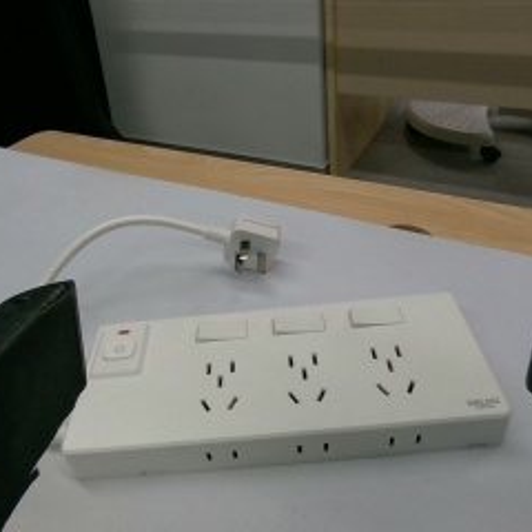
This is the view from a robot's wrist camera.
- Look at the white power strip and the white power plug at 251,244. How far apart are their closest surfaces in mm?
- 56mm.
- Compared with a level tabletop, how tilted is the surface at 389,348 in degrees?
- 1°.
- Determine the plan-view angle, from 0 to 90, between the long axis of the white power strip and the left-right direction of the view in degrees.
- 2°.
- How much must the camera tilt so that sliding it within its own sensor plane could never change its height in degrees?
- 52°.
